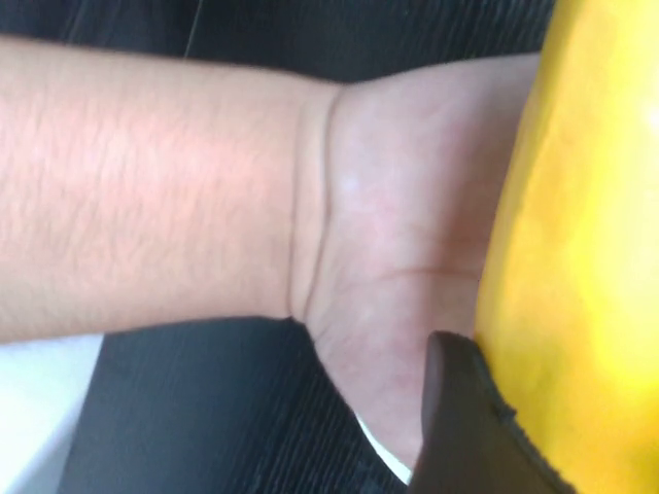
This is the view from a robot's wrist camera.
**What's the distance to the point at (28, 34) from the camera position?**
39.6 cm.

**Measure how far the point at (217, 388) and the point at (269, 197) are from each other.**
25.3 cm.

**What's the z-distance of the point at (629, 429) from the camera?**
9.5 cm.

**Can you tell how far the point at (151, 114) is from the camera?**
15.5 cm.

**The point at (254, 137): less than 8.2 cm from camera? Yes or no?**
No.

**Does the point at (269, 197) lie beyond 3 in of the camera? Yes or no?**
Yes.

